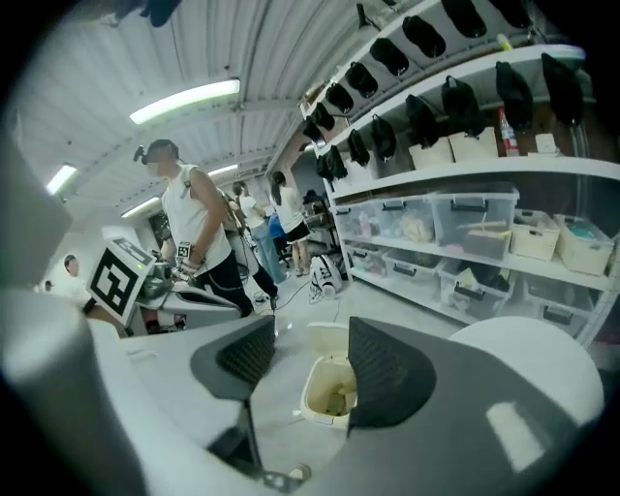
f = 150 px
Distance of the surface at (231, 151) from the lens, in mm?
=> 2982
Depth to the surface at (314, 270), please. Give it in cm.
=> 153.7
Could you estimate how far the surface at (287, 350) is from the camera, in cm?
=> 101.3
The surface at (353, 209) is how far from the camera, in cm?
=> 111.7
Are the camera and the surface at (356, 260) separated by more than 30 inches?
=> yes
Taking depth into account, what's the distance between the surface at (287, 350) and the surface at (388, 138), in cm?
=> 160.0
